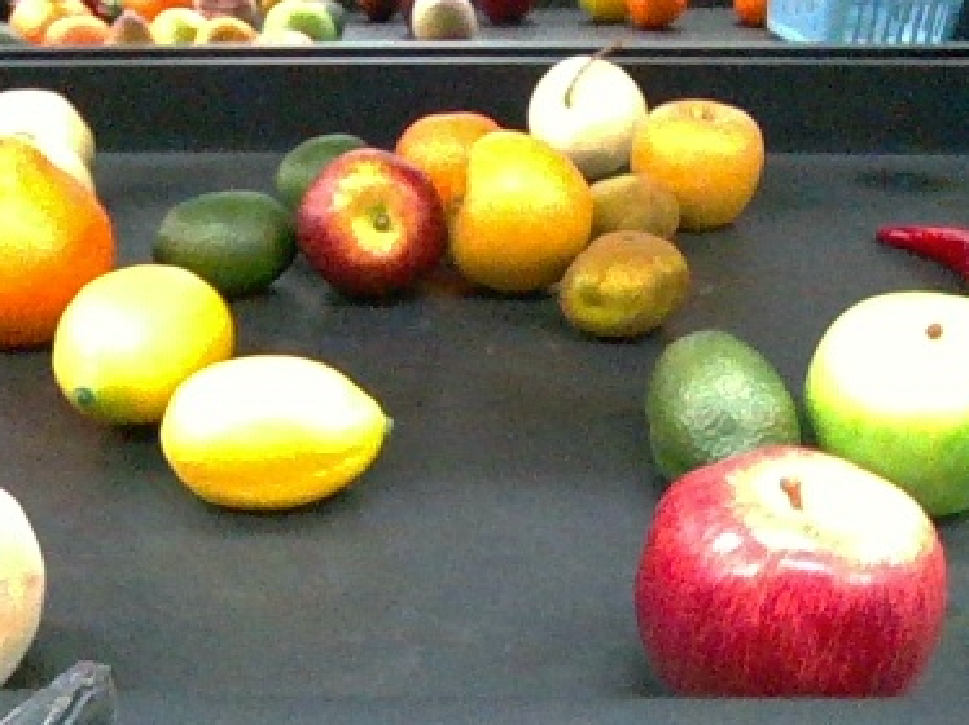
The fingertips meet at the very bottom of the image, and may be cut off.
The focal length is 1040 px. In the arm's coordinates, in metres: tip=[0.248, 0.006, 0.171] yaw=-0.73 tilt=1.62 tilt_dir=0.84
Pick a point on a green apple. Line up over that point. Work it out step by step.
Green apple: at (923, 381)
Where the gripper would land: below the picture
Offset right in the picture ≈ 0.149 m
Offset up in the picture ≈ 0.258 m
Picture right, in the arm's axes = (cos(yaw), sin(yaw)) = (cos(-0.73), sin(-0.73)) = (0.745, -0.667)
Picture up, in the arm's axes = (-sin(yaw), cos(yaw)) = (0.667, 0.745)
Move = offset right × picture right + offset up × picture up = 0.149 × (0.745, -0.667) + 0.258 × (0.667, 0.745) = (0.283, 0.093) m
Goal = tip + move = (0.248, 0.006) + (0.283, 0.093) = (0.531, 0.099) m
Length of the move = √(0.283² + 0.093²) = 0.298 m
Already lined up (within 0.02 m)? 0.298 ≥ 0.02, so no
